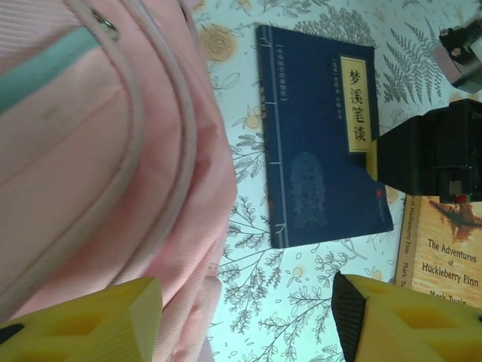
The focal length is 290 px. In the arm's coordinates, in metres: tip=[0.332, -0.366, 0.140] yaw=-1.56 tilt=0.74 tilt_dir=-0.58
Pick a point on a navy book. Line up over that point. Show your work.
Navy book: at (320, 112)
Going straight down, the gripper lands at: (200, 269)
Error right in the picture: about 0.129 m
Error up in the picture: about 0.118 m
Picture right, in the arm's axes = (cos(yaw), sin(yaw)) = (cos(-1.56), sin(-1.56)) = (0.011, -1.000)
Picture up, in the arm's axes = (-sin(yaw), cos(yaw)) = (1.000, 0.011)
Move = error right * picture right + error up * picture up = 0.129 * (0.011, -1.000) + 0.118 * (1.000, 0.011) = (0.119, -0.128) m
Goal = tip + move = (0.332, -0.366) + (0.119, -0.128) = (0.451, -0.494) m
Length of the move = sqrt(0.119^2 + (-0.128)^2) = 0.175 m
Lined up before moving (within 0.02 m)? 0.175 >= 0.02, so no
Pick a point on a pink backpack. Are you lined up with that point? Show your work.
Pink backpack: at (117, 185)
Going straight down, the gripper lands at: (200, 269)
Error right in the picture: about -0.039 m
Error up in the picture: about 0.035 m
Picture right, in the arm's axes = (cos(yaw), sin(yaw)) = (cos(-1.56), sin(-1.56)) = (0.011, -1.000)
Picture up, in the arm's axes = (-sin(yaw), cos(yaw)) = (1.000, 0.011)
Move = error right * picture right + error up * picture up = -0.039 * (0.011, -1.000) + 0.035 * (1.000, 0.011) = (0.035, 0.039) m
Goal = tip + move = (0.332, -0.366) + (0.035, 0.039) = (0.367, -0.327) m
Length of the move = sqrt(0.035^2 + 0.039^2) = 0.052 m
Lined up (within 0.02 m)? 0.052 >= 0.02, so no
